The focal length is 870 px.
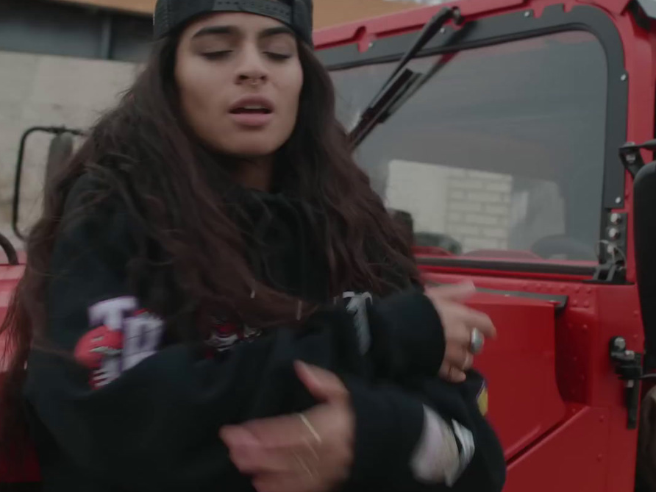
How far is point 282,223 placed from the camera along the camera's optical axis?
3.91 feet

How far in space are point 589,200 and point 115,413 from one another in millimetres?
1338

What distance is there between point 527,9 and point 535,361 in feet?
2.85

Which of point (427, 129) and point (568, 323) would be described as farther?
point (427, 129)

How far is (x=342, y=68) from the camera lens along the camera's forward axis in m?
2.54

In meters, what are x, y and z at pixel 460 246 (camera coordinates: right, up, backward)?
(0.36, 0.00, -2.31)

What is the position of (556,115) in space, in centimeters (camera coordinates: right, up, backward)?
(56, 32, -209)

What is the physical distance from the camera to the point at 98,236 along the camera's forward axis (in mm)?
1018

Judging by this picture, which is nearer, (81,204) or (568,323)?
(81,204)

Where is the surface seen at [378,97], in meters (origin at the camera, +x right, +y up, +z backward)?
(0.14, 0.41, -2.36)

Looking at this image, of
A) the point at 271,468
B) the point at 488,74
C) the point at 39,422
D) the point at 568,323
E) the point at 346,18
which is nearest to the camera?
the point at 271,468

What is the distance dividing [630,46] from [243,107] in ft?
3.51

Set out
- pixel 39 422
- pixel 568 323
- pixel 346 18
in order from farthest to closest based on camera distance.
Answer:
pixel 346 18
pixel 568 323
pixel 39 422

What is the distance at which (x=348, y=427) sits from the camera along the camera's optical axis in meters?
0.92

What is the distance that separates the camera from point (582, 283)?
5.98 feet

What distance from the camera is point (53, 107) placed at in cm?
959

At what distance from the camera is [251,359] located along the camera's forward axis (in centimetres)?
95

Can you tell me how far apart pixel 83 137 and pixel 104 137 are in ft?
0.58

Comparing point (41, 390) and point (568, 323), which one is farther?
point (568, 323)

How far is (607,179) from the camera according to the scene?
189 centimetres

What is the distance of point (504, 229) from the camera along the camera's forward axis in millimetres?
2239

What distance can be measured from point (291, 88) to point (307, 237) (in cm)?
21

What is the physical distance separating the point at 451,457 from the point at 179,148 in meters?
0.51
